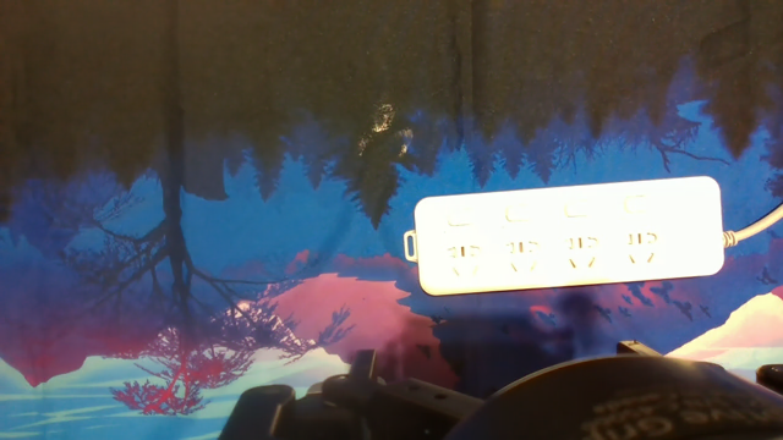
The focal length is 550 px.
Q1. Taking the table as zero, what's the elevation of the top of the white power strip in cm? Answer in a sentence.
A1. Its top is 2.7 centimetres up.

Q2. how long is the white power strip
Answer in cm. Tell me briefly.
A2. Estimated 23.0 centimetres.

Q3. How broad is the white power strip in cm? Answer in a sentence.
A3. It measures about 7.0 centimetres.

